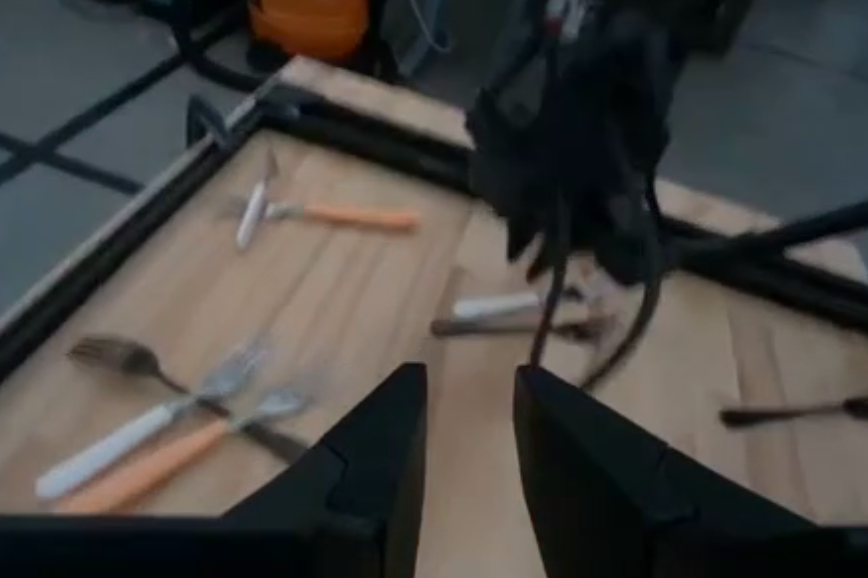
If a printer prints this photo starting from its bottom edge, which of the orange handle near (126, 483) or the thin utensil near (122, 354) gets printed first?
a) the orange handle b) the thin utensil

a

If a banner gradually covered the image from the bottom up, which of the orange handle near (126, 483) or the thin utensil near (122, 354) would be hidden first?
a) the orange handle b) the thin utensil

a

